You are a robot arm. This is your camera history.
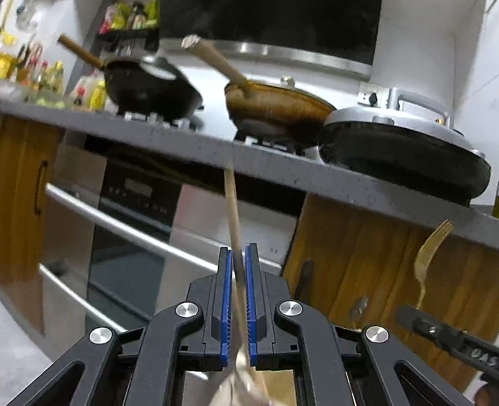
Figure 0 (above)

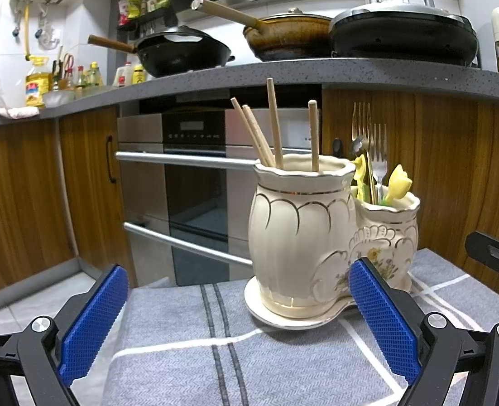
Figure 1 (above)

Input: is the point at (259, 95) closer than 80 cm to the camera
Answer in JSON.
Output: {"value": true}
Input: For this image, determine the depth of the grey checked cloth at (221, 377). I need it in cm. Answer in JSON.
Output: {"value_cm": 18.9}
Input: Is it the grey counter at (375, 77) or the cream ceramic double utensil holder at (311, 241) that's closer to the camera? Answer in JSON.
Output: {"value": "cream ceramic double utensil holder"}
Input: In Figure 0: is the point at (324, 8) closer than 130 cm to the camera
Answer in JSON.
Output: {"value": true}
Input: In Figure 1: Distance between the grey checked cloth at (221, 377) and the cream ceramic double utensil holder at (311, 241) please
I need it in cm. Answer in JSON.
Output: {"value_cm": 12.9}
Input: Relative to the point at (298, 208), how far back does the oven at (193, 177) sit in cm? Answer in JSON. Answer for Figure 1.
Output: {"value_cm": 44.3}
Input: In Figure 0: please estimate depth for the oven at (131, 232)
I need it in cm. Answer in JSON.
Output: {"value_cm": 44.1}
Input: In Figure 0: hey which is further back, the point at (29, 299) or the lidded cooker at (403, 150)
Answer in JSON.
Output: {"value": "point at (29, 299)"}
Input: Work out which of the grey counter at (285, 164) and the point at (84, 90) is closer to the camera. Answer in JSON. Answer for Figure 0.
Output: {"value": "grey counter at (285, 164)"}
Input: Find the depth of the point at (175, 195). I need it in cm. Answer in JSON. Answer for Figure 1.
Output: {"value_cm": 68.7}
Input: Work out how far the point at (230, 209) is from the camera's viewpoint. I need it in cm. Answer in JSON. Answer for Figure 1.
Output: {"value_cm": 61.4}
